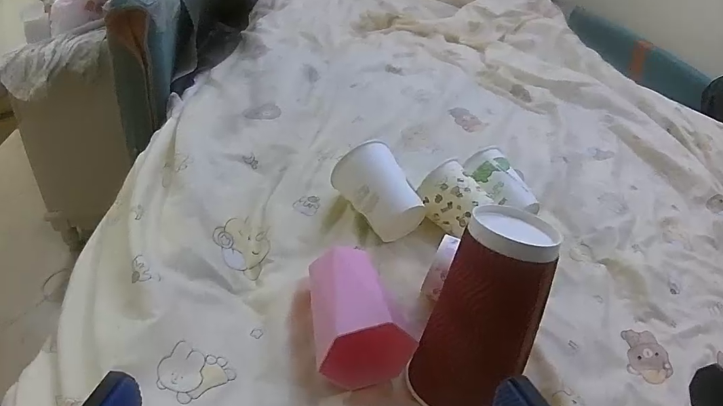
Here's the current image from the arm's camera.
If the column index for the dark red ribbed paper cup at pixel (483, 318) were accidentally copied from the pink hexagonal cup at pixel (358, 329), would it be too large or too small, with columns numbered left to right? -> Too small
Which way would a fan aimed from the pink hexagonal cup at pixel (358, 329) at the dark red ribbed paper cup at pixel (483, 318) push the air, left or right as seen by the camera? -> Right
